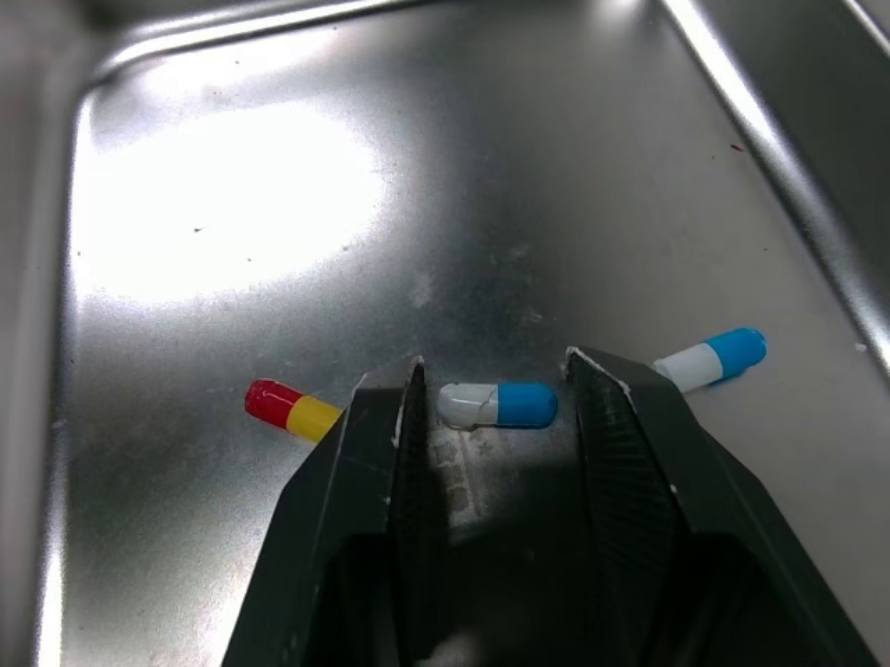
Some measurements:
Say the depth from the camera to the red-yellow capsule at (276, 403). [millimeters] Looks like 97 millimeters.
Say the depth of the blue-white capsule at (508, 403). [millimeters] 98 millimeters.
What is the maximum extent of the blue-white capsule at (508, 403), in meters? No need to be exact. Probably 0.02 meters.
